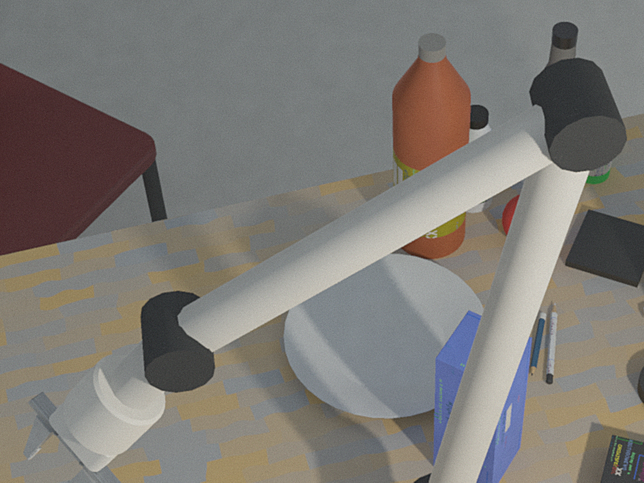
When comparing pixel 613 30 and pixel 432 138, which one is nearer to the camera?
pixel 432 138

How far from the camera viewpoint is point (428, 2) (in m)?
3.26

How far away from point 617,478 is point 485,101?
1647 mm

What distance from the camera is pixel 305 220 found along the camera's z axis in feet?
5.84

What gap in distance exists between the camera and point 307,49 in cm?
317.4

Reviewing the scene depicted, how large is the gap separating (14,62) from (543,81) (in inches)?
93.34

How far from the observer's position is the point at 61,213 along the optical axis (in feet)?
7.42

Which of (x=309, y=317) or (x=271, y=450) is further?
(x=309, y=317)

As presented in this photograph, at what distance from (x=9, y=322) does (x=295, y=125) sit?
1401 mm

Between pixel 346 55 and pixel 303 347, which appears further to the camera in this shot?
pixel 346 55

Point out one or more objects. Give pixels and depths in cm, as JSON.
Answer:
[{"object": "tile", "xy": [608, 249], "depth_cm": 171.3}, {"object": "plate", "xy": [378, 336], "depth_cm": 165.2}]

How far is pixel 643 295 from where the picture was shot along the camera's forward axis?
5.502ft

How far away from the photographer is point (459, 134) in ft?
5.19

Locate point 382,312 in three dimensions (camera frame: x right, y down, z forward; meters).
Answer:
(0.072, 0.084, 1.674)

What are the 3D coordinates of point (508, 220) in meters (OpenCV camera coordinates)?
(0.224, -0.026, 1.705)

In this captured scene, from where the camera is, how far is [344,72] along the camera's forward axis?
312.0 centimetres

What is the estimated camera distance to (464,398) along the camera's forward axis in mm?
1236

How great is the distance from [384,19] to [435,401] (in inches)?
75.07
